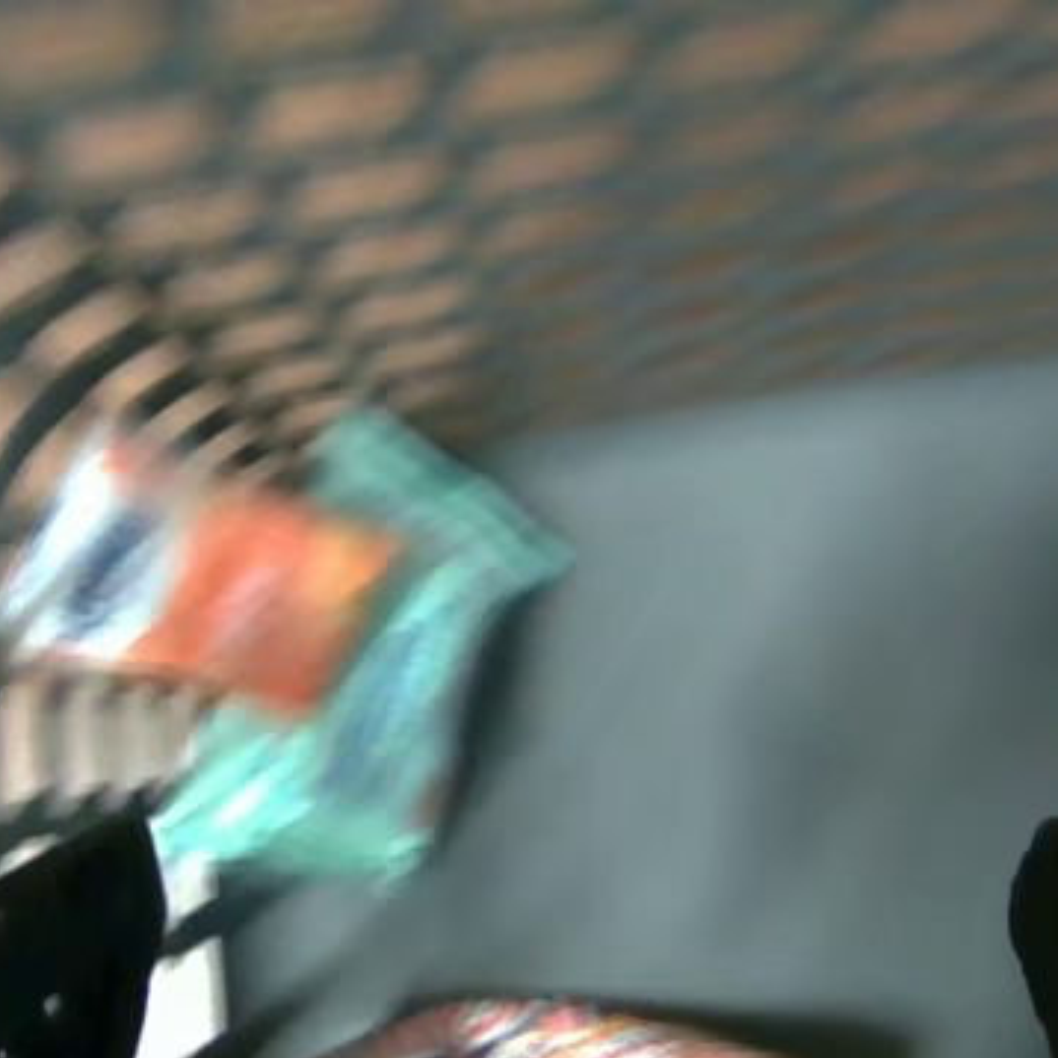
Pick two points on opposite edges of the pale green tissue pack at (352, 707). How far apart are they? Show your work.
Real size ≈ 13.1 cm
Opposite edges: (281, 869), (458, 466)
Size in pixels = √((458 - 281)² + (869 - 466)²) = 440 px
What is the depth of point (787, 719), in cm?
30.3
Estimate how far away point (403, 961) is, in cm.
28.7
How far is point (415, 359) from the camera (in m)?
0.251
